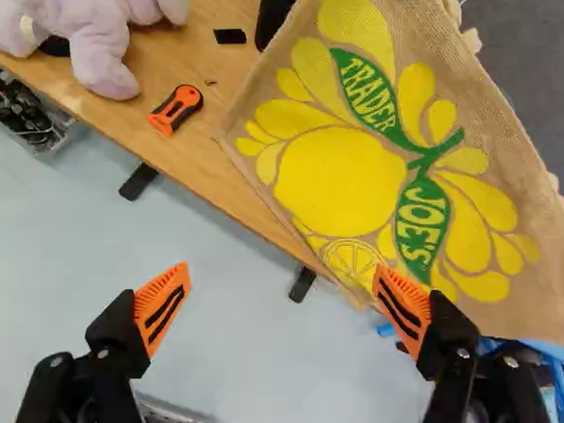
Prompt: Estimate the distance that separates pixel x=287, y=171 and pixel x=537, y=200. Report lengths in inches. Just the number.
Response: 11

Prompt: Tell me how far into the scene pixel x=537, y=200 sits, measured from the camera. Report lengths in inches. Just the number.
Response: 8

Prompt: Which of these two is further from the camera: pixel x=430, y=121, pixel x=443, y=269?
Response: pixel x=443, y=269

